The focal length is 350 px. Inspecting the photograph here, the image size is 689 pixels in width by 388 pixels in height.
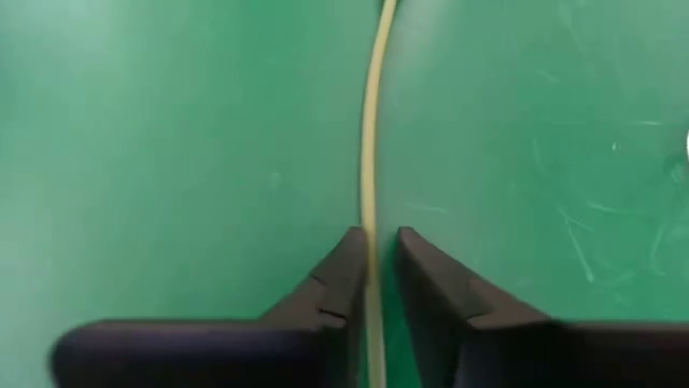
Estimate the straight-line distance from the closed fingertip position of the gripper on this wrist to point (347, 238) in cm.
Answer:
2.7

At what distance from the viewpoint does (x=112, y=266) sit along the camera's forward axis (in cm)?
7.9

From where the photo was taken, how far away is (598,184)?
0.310 ft

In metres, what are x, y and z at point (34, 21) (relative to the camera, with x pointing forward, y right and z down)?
(0.089, -0.080, -0.044)

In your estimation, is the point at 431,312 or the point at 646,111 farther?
the point at 646,111

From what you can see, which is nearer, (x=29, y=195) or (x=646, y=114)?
(x=29, y=195)

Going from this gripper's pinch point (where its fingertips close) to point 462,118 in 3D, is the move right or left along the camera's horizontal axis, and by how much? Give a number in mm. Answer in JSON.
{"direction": "right", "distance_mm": 22}

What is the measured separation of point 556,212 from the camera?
0.301ft

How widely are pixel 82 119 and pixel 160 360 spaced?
0.252 ft

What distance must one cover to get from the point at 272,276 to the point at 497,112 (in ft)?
0.243

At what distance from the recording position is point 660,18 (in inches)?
4.26

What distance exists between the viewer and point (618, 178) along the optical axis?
0.313 feet

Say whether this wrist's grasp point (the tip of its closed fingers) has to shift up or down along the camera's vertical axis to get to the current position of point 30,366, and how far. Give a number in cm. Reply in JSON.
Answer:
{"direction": "down", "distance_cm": 1.9}

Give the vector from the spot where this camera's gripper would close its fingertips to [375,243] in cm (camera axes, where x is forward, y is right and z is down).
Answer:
(-2.3, -0.3, -0.6)

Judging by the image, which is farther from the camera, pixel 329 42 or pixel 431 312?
pixel 329 42

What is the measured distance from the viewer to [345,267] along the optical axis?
7.7cm

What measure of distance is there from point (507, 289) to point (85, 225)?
0.103 metres

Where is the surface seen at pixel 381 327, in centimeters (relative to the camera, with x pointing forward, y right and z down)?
(8.5, 0.9, 3.3)

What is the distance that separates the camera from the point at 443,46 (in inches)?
3.90

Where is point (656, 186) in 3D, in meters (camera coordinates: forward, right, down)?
(0.096, 0.088, -0.001)

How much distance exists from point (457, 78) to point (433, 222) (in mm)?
42

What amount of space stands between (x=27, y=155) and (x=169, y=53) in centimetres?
4.2

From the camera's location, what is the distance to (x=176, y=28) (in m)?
0.092

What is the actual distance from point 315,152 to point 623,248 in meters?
0.086

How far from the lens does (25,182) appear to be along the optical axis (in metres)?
0.081
